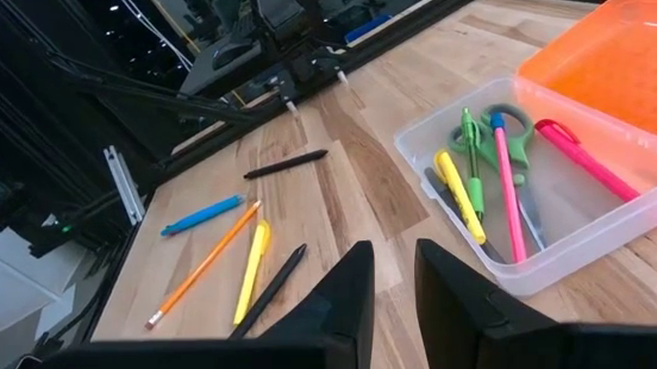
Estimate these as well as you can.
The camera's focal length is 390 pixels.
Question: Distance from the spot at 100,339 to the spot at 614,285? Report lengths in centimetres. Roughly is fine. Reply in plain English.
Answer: The direct distance between the spot at 614,285 and the spot at 100,339 works out to 50 cm.

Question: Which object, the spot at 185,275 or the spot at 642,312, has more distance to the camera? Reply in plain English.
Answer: Of the two, the spot at 185,275 and the spot at 642,312, the farther is the spot at 185,275.

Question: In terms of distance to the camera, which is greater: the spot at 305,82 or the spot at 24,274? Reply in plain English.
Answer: Between the spot at 305,82 and the spot at 24,274, the one lying at greater depth is the spot at 24,274.

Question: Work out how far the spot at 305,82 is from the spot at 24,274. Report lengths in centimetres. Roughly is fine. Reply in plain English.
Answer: The vector from the spot at 305,82 to the spot at 24,274 has a length of 311 cm.

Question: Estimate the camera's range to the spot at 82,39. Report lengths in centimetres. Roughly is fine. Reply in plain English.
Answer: From the viewpoint of this photo, the spot at 82,39 is 283 cm away.

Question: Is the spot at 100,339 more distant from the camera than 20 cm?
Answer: Yes

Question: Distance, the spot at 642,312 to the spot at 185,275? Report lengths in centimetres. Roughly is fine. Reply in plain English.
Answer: The spot at 642,312 and the spot at 185,275 are 43 cm apart.

